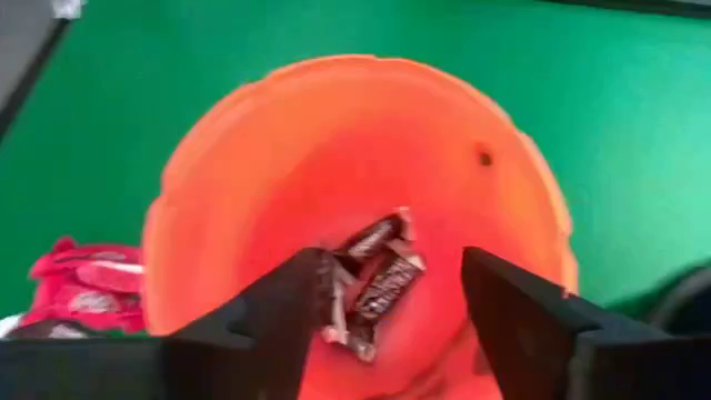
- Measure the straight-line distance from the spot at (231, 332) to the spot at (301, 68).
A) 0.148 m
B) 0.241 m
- A
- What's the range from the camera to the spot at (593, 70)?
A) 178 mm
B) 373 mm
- B
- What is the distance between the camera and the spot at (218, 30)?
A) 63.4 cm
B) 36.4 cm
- B
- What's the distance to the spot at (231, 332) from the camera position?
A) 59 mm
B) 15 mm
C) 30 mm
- A
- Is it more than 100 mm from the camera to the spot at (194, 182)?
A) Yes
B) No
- A
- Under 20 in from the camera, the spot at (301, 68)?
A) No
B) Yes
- B
